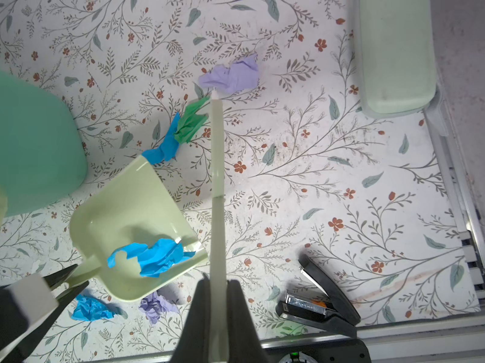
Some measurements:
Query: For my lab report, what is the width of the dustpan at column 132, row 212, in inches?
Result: Just about 5.3 inches.
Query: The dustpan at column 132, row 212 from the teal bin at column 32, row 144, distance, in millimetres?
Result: Close to 173 millimetres.
